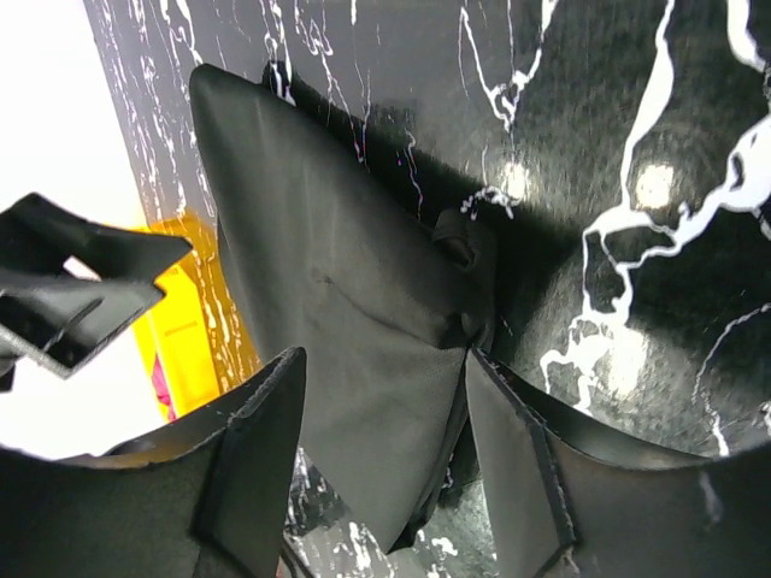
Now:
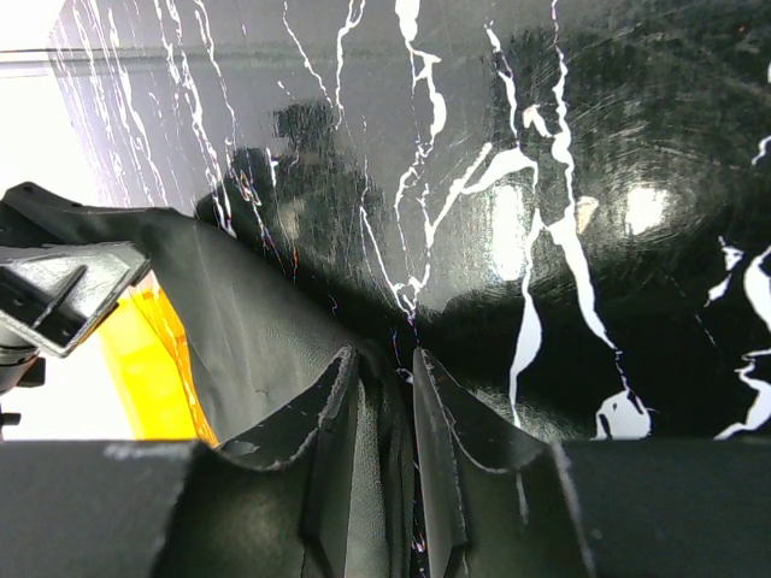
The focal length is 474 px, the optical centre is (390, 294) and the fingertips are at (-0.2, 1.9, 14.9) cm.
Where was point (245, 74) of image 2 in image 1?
out of view
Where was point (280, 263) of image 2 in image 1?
[350, 125]
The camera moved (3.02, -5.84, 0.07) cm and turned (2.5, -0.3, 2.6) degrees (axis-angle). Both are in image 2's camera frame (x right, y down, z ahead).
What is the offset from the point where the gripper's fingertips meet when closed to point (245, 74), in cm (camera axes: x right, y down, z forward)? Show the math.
Same point in image 1: out of view, so can't triangulate
Depth by eye ≈ 19.1 cm
Right of the camera = (x − centre x) × depth / focal length = (245 − 390) × 19.1 / 474 = -5.8 cm
Down from the camera = (y − centre y) × depth / focal length = (74 − 294) × 19.1 / 474 = -8.9 cm
From the fingertips = (right, down, depth) − fingertips = (-5.8, -8.9, 19.1) − (-0.2, 1.9, 14.9) = (-5.6, -10.8, 4.2) cm
Between the fingers? no
